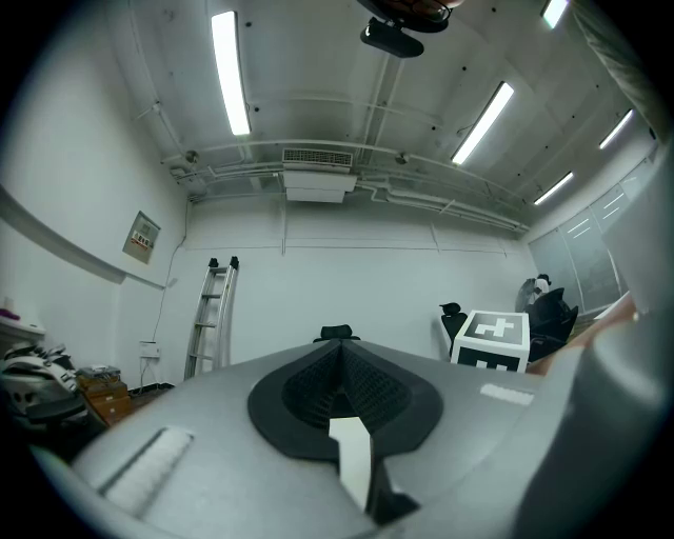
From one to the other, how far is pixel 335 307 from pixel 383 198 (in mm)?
4109

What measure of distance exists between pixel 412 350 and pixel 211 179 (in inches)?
356.79

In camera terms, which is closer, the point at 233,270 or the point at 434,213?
the point at 233,270

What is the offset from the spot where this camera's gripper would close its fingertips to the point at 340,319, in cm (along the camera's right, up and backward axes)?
(-7.1, -140.2, -436.0)

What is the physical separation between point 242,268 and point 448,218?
9008 millimetres

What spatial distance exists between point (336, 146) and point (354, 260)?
3.956 m

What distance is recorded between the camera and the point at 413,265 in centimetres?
552.6

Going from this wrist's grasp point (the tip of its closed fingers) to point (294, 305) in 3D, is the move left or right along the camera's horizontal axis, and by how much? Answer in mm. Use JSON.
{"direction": "left", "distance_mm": 1399}

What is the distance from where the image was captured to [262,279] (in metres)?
4.543

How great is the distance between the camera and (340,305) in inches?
181.68

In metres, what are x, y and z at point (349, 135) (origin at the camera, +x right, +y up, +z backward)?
(0.199, 4.325, -4.263)

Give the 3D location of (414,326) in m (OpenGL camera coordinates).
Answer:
(2.293, -1.860, -4.717)

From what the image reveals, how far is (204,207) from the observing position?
16.686 ft

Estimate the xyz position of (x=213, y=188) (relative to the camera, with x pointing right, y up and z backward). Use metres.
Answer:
(-5.082, 3.152, -4.864)

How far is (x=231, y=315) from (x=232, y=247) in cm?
225.2

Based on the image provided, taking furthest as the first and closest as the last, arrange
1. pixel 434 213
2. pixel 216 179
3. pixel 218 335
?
pixel 434 213 → pixel 216 179 → pixel 218 335

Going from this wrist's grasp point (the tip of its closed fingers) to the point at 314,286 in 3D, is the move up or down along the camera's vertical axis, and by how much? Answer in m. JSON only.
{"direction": "down", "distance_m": 0.481}

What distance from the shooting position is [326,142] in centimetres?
356.9

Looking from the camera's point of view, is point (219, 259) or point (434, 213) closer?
point (219, 259)

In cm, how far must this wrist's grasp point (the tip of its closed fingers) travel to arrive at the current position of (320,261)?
500.1

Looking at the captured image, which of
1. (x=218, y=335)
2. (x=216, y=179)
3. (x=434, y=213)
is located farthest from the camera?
(x=434, y=213)

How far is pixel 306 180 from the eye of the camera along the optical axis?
4452 mm

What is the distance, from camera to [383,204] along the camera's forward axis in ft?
21.002

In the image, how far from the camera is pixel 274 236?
16.845ft

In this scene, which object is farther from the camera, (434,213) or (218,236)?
(434,213)

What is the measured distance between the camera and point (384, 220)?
609.5 cm

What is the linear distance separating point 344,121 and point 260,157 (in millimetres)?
3038
